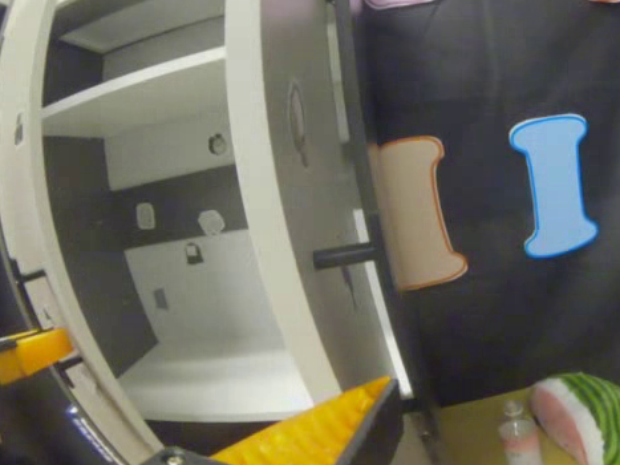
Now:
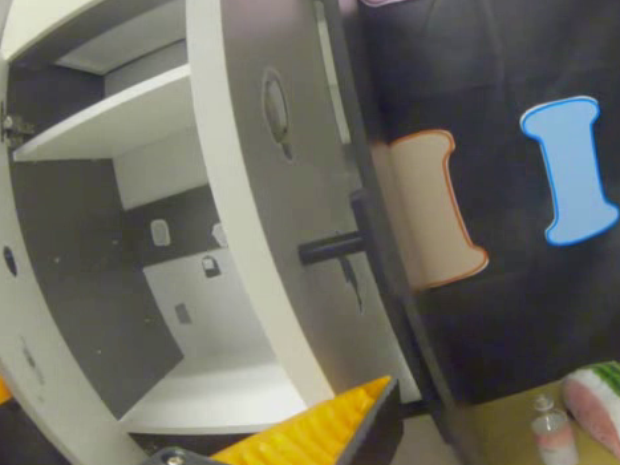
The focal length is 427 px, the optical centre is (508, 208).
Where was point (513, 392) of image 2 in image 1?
[480, 397]
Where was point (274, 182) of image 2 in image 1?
[292, 192]
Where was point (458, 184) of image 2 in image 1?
[444, 191]
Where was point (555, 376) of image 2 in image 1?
[523, 384]
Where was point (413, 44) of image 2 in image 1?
[411, 50]
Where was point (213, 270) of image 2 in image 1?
[195, 257]
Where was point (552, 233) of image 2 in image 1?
[531, 245]
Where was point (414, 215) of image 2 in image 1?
[398, 219]
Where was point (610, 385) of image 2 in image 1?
[577, 395]
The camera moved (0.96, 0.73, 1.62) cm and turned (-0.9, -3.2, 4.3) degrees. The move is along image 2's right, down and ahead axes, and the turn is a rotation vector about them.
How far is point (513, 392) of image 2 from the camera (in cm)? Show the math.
Same point in image 1: (480, 397)
Lens distortion: too large to triangulate
Estimated depth ≈ 77.2 cm
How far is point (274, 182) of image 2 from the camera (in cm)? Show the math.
Same point in image 1: (292, 192)
Lens distortion: too large to triangulate
Estimated depth ≈ 13.9 cm
